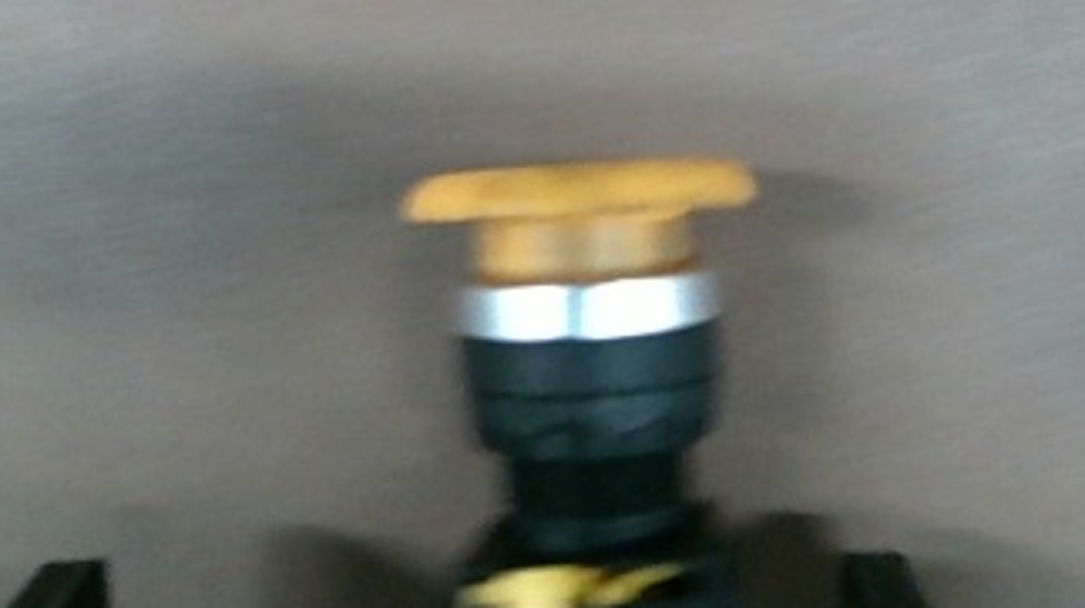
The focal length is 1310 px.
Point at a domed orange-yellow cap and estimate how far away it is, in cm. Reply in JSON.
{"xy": [549, 223], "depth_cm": 13.5}
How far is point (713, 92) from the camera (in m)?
0.164
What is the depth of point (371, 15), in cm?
17.0
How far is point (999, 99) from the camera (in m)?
0.159
